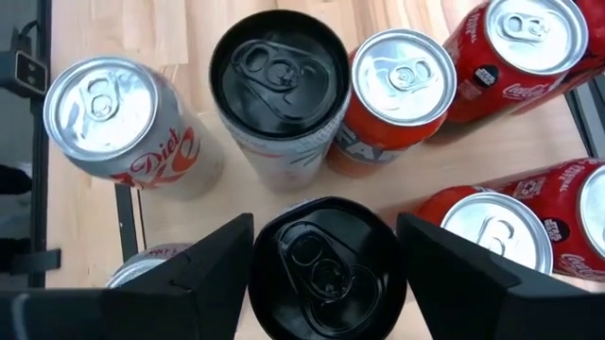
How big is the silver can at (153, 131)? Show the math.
Real span ≈ 12.3 cm
Opposite edges: (47, 96), (223, 154)
Apparent span = √((223 - 47)² + (154 - 96)²) = 185 px
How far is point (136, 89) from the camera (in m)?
0.15
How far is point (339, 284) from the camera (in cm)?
10.2
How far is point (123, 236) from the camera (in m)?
0.22
